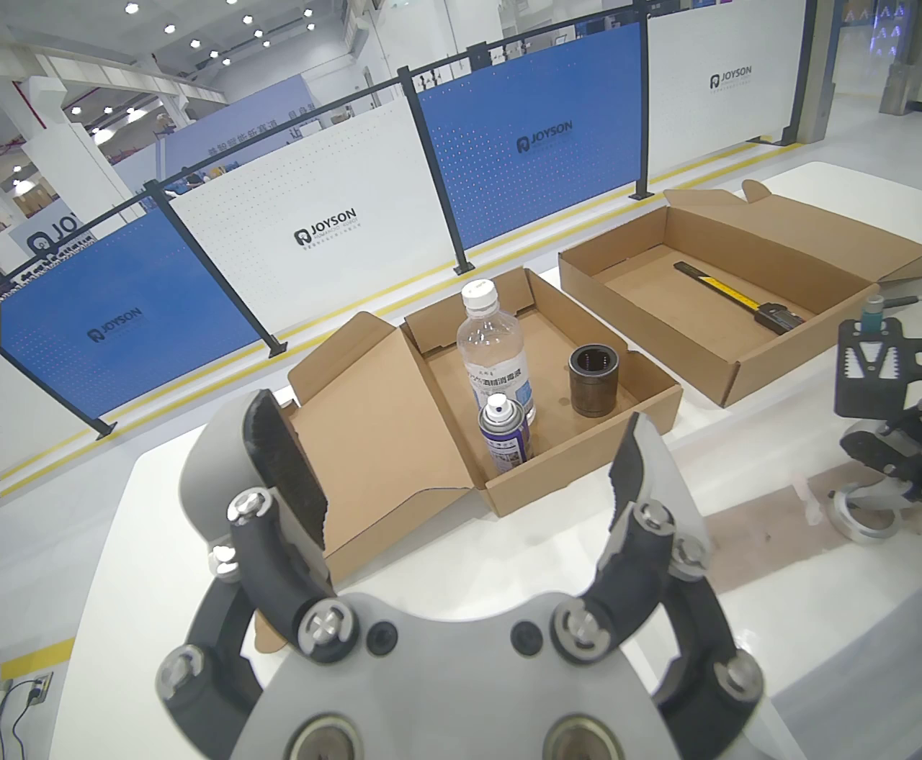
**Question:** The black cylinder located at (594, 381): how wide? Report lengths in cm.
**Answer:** 4.8 centimeters.

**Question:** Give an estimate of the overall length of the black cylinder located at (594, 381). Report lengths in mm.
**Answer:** 82 millimeters.

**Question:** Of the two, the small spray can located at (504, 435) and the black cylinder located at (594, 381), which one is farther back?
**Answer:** The black cylinder.

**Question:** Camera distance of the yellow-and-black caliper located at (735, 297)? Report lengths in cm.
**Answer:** 45.0 centimeters.

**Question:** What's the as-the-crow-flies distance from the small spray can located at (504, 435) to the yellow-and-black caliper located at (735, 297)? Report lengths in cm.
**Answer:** 40.3 centimeters.

